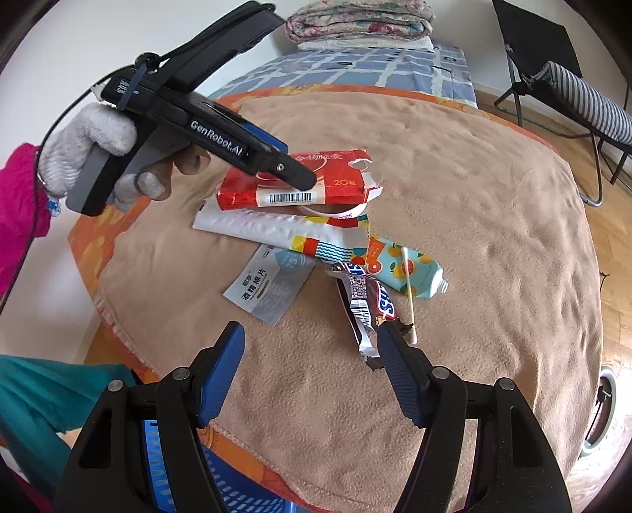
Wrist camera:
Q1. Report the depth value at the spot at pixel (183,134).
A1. 107 millimeters

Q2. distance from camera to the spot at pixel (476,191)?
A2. 211 millimeters

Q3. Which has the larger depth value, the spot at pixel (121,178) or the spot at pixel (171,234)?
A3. the spot at pixel (171,234)

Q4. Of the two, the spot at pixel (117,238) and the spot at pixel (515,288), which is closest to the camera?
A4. the spot at pixel (515,288)

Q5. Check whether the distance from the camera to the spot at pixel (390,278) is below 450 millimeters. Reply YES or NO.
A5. YES

